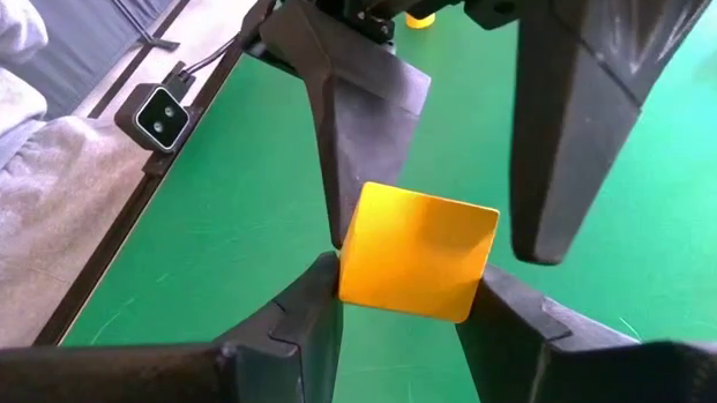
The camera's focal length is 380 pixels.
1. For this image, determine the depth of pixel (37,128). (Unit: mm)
Maybe 399 mm.
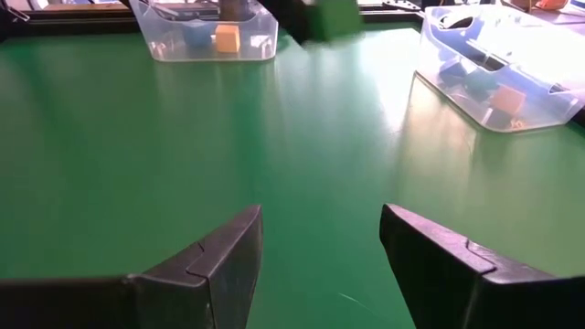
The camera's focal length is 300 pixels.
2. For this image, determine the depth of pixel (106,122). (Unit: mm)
Maybe 321 mm.
